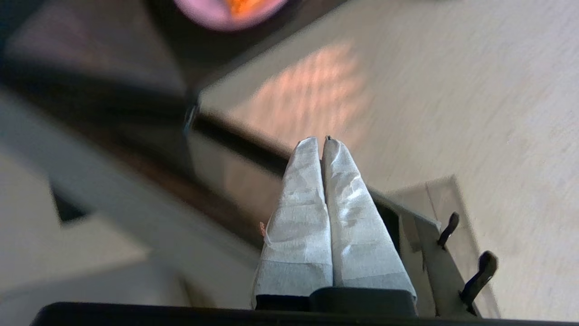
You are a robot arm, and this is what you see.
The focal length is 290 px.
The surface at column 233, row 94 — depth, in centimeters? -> 44.9 centimeters
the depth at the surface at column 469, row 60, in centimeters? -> 33.2 centimeters
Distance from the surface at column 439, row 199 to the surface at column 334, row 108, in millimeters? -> 177 millimeters
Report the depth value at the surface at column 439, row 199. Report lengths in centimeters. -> 35.8 centimeters
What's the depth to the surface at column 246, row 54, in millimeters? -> 382 millimeters
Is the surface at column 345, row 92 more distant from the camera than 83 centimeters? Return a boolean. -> False
